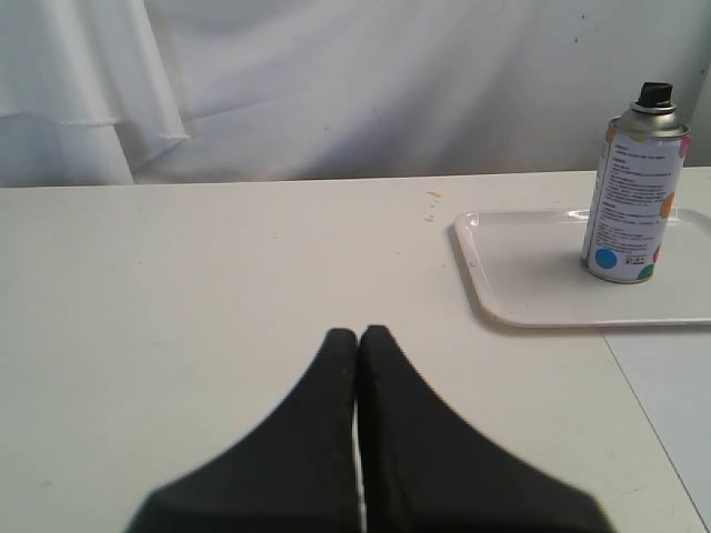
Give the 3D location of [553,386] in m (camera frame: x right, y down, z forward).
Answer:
(0.136, 0.099, 0.376)

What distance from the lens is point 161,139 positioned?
0.80 metres

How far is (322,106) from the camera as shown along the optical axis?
789 millimetres

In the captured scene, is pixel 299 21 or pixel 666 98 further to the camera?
pixel 299 21

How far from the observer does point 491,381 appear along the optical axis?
0.38 m

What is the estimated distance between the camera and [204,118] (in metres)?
0.80

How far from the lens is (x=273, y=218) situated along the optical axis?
0.61 metres

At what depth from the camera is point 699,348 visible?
15.94 inches

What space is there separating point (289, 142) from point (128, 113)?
22.7 cm

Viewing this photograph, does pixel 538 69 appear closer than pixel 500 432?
No

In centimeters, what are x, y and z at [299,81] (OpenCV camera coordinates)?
(-7.7, -22.7, 77.6)

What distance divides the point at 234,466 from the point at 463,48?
76.9 centimetres

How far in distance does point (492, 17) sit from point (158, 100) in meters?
0.47

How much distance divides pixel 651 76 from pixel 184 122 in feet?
2.23

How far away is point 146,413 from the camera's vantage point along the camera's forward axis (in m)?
0.37

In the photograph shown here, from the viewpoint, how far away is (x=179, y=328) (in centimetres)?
44.6

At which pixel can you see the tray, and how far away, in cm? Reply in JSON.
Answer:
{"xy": [533, 289], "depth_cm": 47.3}
